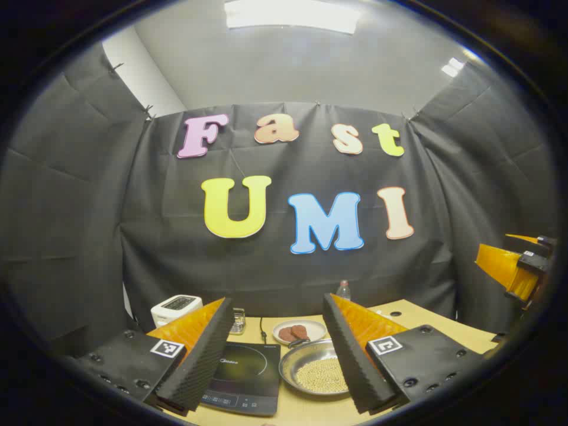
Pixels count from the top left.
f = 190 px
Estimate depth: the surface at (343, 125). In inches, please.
42.8 in
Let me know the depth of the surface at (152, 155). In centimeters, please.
93.3 cm
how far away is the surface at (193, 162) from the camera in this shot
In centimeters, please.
95.2 cm
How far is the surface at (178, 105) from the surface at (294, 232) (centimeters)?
272.2 cm
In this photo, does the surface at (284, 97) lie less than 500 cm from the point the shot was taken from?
yes
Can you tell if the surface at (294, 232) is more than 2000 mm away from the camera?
no
